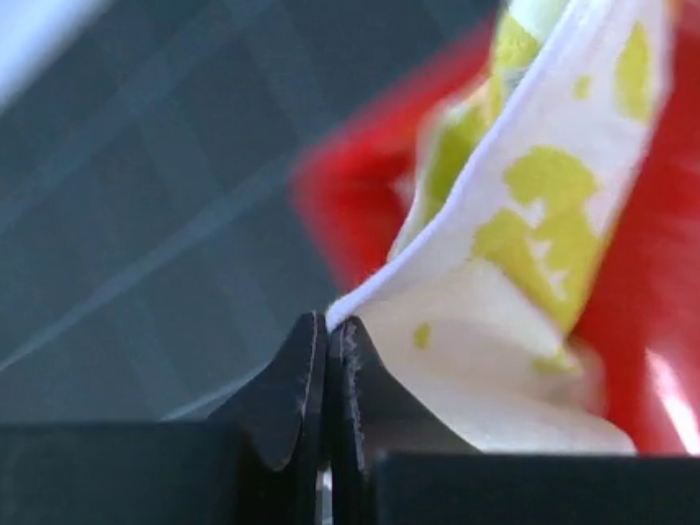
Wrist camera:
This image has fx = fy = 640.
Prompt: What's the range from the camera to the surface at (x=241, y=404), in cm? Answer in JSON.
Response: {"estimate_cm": 8.9}

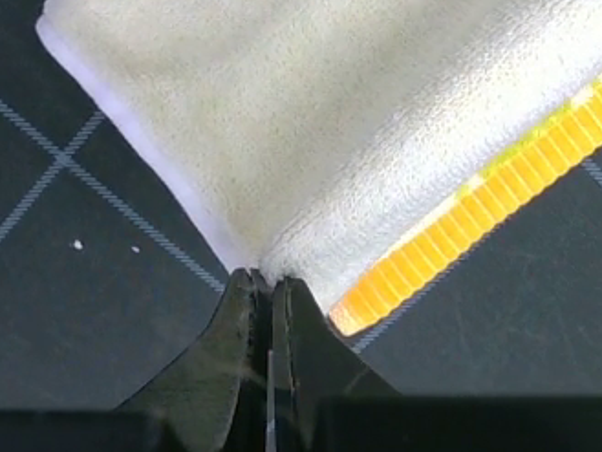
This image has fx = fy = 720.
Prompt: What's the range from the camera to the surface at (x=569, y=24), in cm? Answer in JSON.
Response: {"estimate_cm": 14.6}

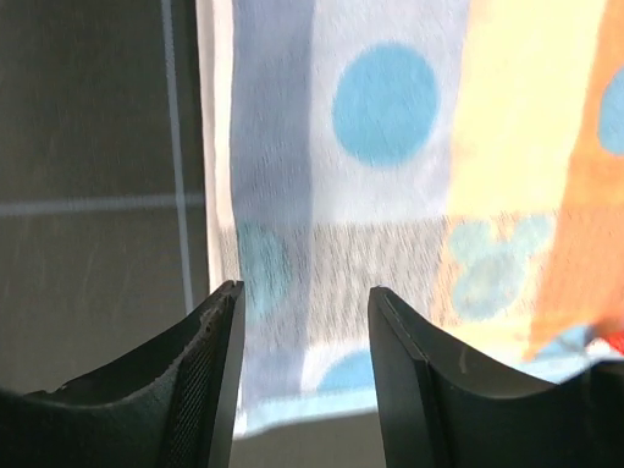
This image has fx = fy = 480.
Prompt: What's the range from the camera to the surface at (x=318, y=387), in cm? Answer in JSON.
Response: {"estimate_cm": 23.4}

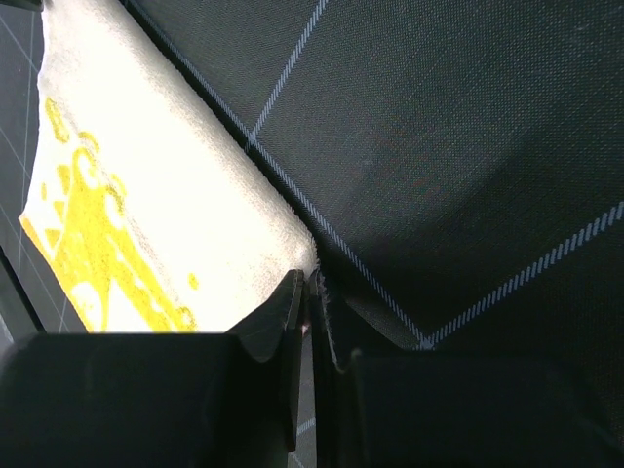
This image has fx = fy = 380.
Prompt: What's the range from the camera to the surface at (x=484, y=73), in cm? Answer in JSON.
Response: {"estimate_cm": 10.1}

